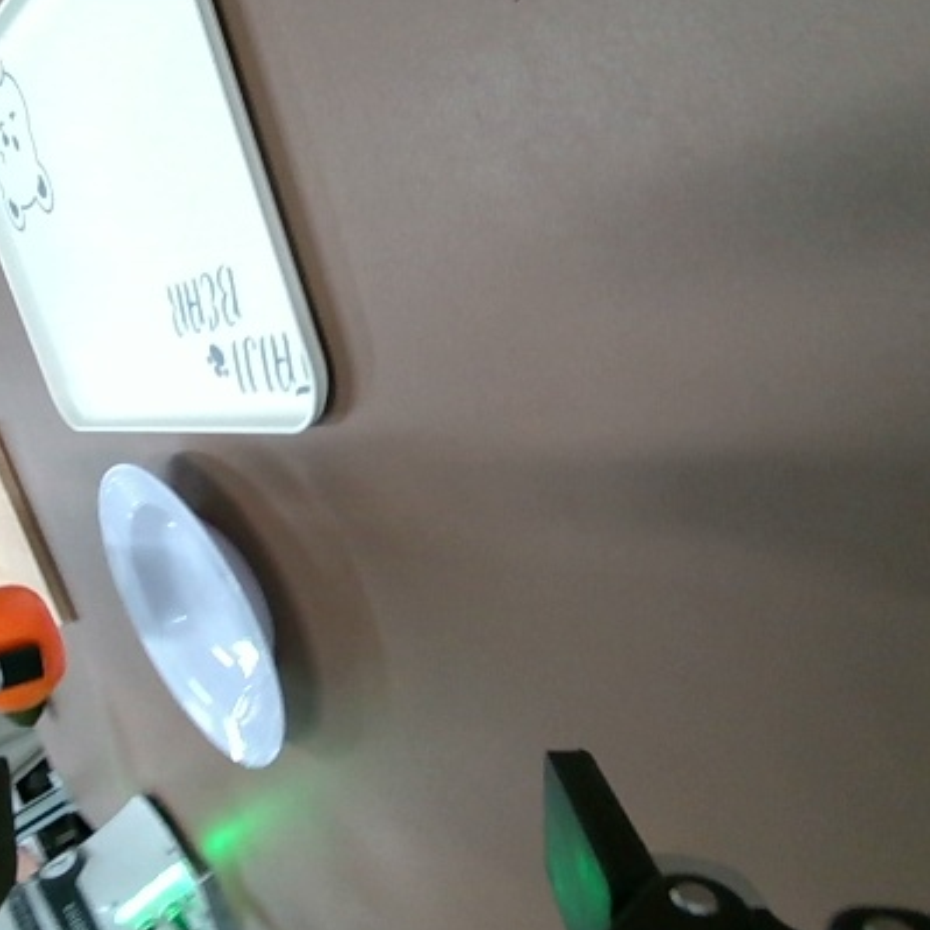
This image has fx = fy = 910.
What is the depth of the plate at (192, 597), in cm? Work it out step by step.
True size ~ 20.8 cm
Opposite edges: (125, 464), (272, 758)
Size in pixels = sqrt((272 - 125)**2 + (758 - 464)**2) = 329 px
Distance from the camera = focal length * true size / size in pixels = 910 * 20.8 / 329 = 57.5 cm
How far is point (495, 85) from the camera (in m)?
0.28
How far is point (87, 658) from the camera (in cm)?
102.8
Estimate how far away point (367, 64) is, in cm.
32.0
